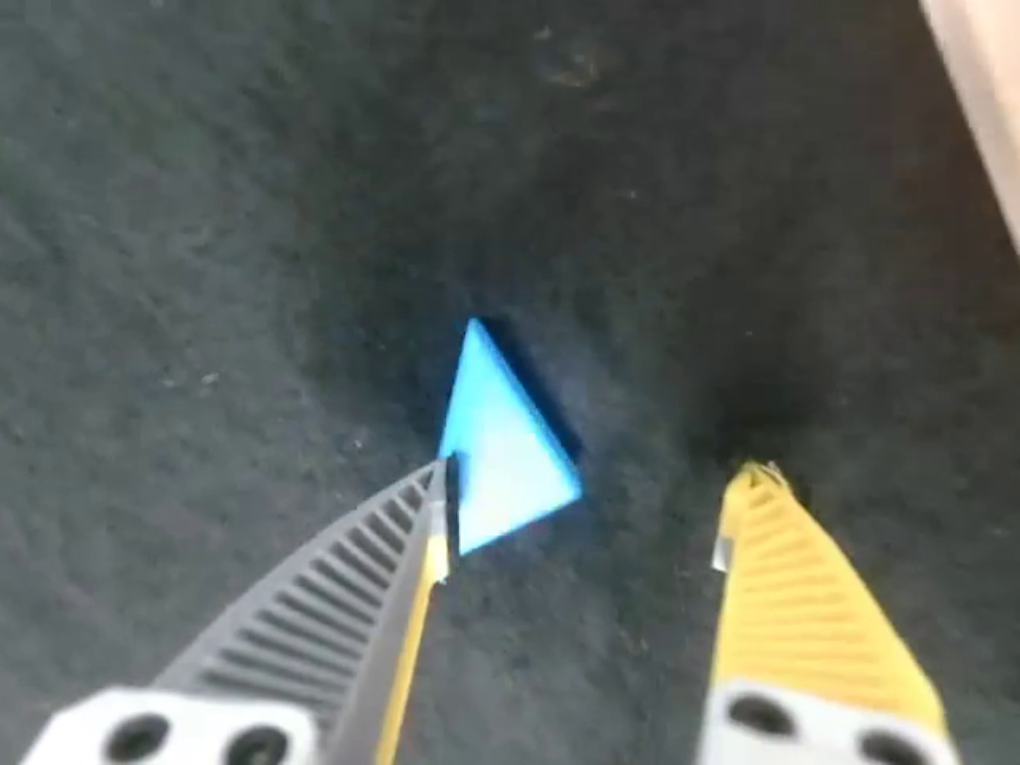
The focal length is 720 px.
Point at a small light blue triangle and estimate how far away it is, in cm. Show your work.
Location: (502, 439)
Edge pixels: (479, 319), (522, 527)
Apparent size = √((522 − 479)² + (527 − 319)²) = 212 px
True size ≈ 3.8 cm
Depth = focal length × true size ÷ apparent size = 720 × 3.8 ÷ 212 = 12.9 cm
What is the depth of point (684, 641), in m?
0.139
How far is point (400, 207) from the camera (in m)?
0.110
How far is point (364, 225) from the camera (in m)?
0.111
